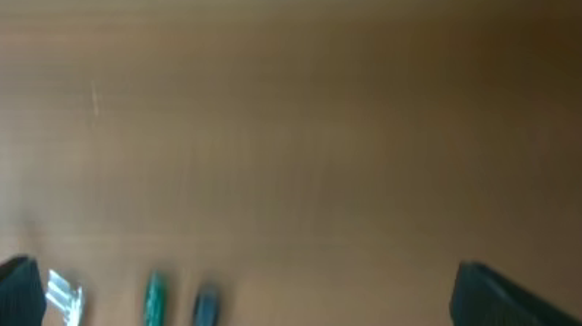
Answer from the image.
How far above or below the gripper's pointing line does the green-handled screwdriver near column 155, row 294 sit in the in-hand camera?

9.5 inches down

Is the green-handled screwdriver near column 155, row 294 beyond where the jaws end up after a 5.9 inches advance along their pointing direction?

yes

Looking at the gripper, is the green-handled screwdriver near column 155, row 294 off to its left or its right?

left

